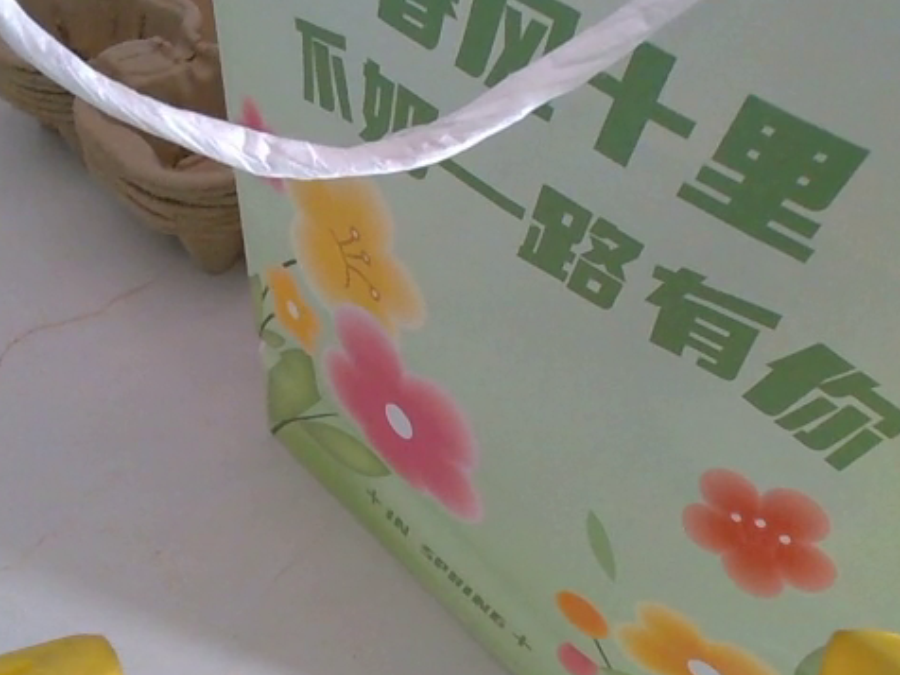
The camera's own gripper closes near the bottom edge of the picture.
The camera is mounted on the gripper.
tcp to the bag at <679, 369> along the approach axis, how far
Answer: 5.4 centimetres
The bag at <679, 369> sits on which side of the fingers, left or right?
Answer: right
